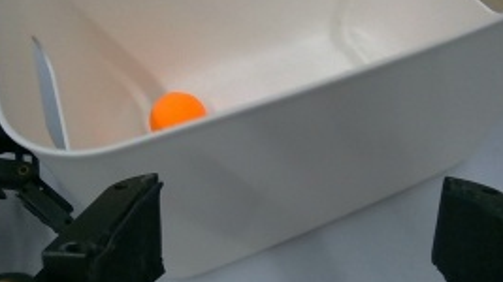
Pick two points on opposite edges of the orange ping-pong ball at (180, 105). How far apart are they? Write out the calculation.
Actual span ≈ 3.5 cm
Endpoints: (152, 115), (198, 99)
Span in the image = sqrt((198 - 152)^2 + (115 - 99)^2) = 49 px
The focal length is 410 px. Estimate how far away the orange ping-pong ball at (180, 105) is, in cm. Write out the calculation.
Distance = focal length * actual span / span in the image = 410 * 3.5 / 49 = 29.3 cm
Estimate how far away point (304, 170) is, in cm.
18.5
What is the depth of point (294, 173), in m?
0.18
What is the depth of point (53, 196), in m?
0.21
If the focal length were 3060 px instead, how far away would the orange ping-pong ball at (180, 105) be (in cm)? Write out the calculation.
Distance = focal length * actual span / span in the image = 3060 * 3.5 / 49 = 218.6 cm
